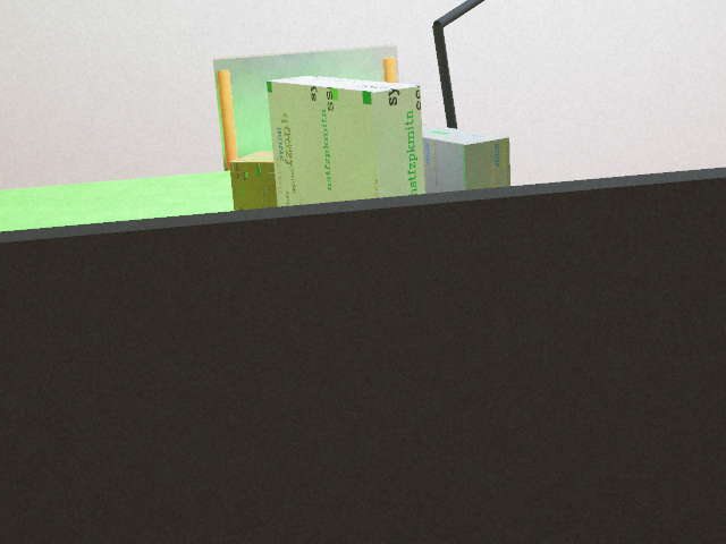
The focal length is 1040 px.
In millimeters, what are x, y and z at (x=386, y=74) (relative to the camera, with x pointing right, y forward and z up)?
(53, 2396, 454)

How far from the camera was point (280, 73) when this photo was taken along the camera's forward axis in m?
2.368

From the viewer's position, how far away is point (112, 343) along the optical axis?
40.4cm

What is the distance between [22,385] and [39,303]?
3.4 cm

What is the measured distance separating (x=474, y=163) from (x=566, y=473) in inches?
25.28

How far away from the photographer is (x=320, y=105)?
3.435 ft

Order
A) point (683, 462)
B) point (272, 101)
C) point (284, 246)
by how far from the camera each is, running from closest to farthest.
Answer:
point (284, 246)
point (683, 462)
point (272, 101)

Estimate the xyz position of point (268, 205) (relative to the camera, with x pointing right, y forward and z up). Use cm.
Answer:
(-11.0, 120.8, 7.7)

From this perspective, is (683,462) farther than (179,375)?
Yes

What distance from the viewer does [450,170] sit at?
3.516ft

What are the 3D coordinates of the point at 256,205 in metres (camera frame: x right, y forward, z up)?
(-0.123, 1.214, 0.077)

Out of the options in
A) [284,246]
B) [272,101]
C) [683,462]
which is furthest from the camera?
[272,101]

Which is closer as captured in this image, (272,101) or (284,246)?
(284,246)

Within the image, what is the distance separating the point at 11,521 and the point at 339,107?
2.173 ft

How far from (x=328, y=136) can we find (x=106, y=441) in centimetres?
66.7

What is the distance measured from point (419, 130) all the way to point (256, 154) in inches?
12.14

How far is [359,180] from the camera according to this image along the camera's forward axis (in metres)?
1.013

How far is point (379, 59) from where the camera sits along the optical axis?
2393mm

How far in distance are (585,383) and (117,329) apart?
0.192 meters

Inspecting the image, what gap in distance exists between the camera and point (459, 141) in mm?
1065

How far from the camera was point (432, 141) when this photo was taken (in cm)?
108.9

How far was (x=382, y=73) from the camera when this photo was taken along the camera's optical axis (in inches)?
94.57
